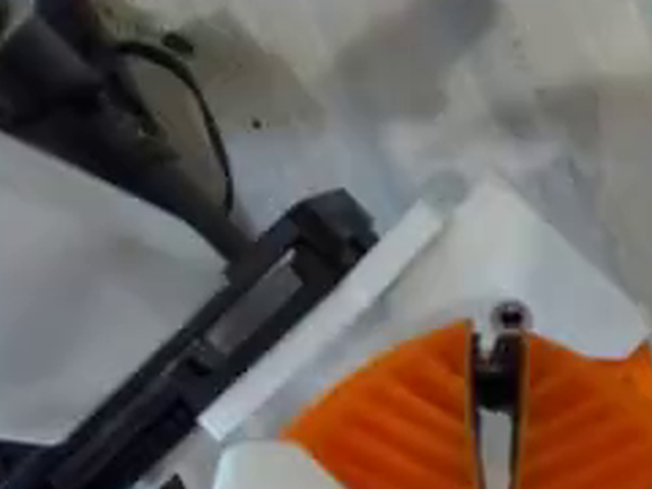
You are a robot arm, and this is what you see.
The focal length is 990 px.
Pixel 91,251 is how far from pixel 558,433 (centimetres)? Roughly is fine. It's about 10 centimetres.
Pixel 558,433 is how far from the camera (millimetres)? The depth is 138 millimetres.
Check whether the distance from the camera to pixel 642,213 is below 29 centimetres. no
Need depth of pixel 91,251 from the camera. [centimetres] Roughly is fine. 20 centimetres.
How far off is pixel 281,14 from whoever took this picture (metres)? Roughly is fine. Estimated at 0.41 metres.
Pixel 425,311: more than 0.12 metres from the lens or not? yes
